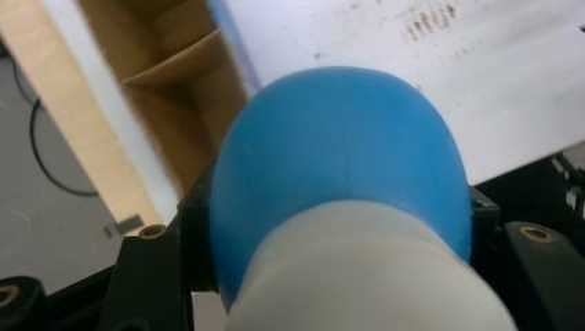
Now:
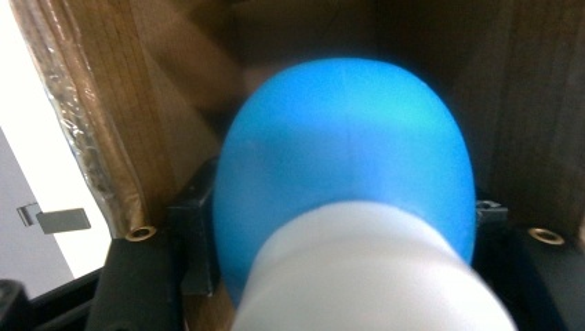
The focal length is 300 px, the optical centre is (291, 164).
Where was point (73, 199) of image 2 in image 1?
[133, 209]
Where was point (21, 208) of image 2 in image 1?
[105, 227]
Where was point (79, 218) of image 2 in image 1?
[138, 220]
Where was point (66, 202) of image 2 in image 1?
[129, 212]
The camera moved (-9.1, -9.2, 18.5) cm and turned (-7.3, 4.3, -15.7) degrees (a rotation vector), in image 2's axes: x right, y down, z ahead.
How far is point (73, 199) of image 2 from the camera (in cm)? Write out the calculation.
Match in image 1: (133, 209)
Lens distortion: small
With the camera's turn undone = (133, 209) rotated by (7.3, -4.3, 15.7) degrees = (102, 123)
Disparity in y = 123 − 199 = -76 px
Pixels from centre = 123 − 164 = -41 px
Depth = (focal length × move down − pixels from centre × move ahead) ÷ disparity = (300 × (-9.2) − (-41) × 18.5) ÷ (-76) = (-2760 − (-758.5)) ÷ (-76) = -2001.5 ÷ (-76) = 26.3 cm
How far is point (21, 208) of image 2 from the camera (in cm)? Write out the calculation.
Match in image 1: (105, 227)
Lens distortion: small
With the camera's turn undone = (105, 227) rotated by (7.3, -4.3, 15.7) degrees = (69, 133)
Disparity in y = 133 − 208 = -75 px
Pixels from centre = 133 − 164 = -31 px
Depth = (focal length × move down − pixels from centre × move ahead) ÷ disparity = (300 × (-9.2) − (-31) × 18.5) ÷ (-75) = (-2760 − (-573.5)) ÷ (-75) = -2186.5 ÷ (-75) = 29.2 cm
